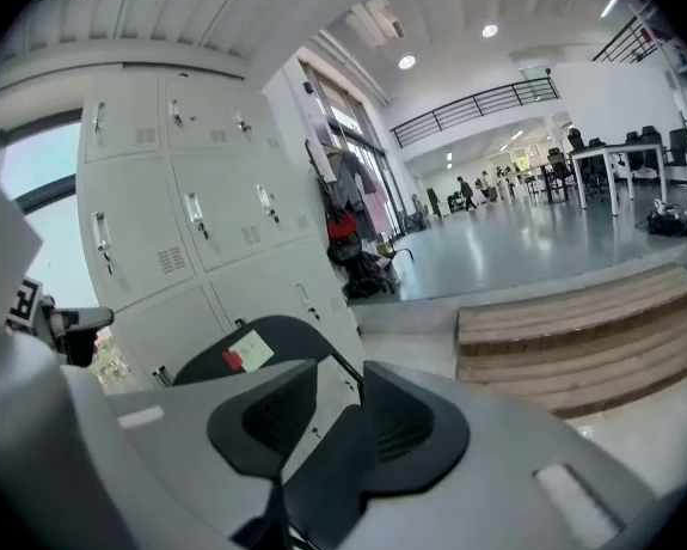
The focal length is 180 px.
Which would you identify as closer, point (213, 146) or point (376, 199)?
point (213, 146)

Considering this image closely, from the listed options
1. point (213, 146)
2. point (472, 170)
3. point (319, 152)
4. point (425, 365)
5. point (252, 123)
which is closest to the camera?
point (213, 146)

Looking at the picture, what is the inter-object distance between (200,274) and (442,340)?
1.400 metres

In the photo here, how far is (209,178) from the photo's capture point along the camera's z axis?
0.502 m

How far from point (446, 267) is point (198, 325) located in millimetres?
1835

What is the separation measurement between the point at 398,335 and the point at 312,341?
1.126m

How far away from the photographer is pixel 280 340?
431 mm

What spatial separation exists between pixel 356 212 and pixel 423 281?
34.73 inches

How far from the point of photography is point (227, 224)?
1.802 feet

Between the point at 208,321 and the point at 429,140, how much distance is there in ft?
18.960

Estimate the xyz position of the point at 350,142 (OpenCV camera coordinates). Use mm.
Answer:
(151, -2685, 3174)

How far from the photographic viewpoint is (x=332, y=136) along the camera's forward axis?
6.993 ft

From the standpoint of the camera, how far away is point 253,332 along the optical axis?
407 mm

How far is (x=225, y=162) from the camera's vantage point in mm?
550

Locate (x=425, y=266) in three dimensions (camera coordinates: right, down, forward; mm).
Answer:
(893, -97, 1852)

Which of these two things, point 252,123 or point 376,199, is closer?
point 252,123

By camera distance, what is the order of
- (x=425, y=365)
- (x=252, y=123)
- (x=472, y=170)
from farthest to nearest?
1. (x=472, y=170)
2. (x=425, y=365)
3. (x=252, y=123)

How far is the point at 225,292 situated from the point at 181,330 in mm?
177

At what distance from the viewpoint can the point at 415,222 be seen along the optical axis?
168.82 inches

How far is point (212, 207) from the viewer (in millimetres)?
508

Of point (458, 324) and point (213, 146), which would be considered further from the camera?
point (458, 324)

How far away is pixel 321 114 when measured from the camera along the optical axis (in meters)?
2.027

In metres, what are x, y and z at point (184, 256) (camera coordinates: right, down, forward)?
(-0.469, -0.054, 0.427)
